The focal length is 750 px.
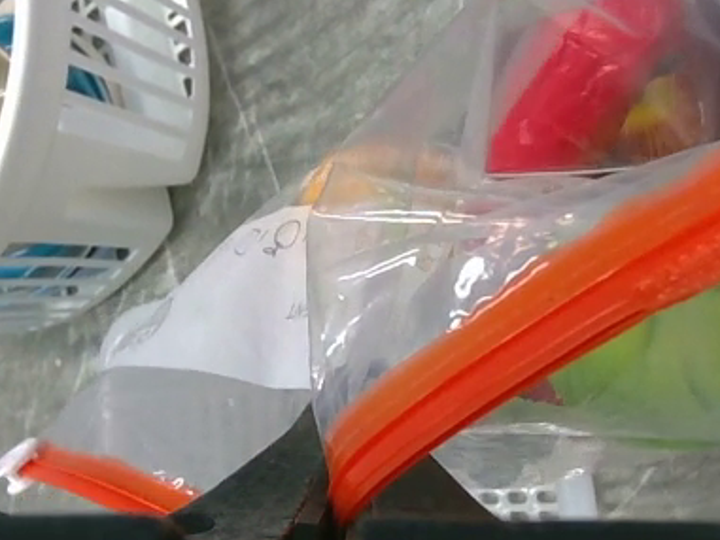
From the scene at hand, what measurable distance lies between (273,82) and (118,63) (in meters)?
0.101

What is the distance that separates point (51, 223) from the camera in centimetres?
44.2

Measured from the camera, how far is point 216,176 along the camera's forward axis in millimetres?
519

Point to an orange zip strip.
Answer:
[581,301]

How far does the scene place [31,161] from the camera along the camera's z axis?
39.4 cm

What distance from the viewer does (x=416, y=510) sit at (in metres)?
0.079

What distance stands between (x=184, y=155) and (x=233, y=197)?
0.137 feet

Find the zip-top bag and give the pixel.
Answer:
(598,206)

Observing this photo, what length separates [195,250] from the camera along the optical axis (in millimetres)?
522

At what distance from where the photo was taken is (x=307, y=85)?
480 millimetres

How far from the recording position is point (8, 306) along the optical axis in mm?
503

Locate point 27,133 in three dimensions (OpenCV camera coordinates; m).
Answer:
(-0.170, -0.070, 0.386)

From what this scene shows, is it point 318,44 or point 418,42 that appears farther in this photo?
point 318,44

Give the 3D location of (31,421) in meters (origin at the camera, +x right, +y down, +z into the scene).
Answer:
(-0.273, 0.126, 0.619)

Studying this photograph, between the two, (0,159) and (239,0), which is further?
(239,0)

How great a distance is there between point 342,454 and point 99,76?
39.2 centimetres

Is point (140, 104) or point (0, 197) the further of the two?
point (140, 104)

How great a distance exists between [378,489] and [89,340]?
54.1 cm

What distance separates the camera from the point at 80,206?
453 mm
